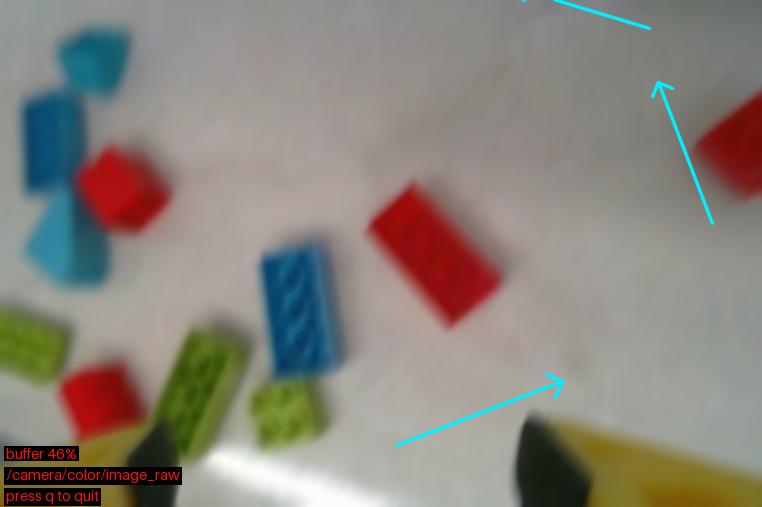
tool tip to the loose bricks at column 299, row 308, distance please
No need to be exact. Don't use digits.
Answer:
twenty-one centimetres
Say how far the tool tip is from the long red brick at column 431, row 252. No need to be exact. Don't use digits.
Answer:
nineteen centimetres
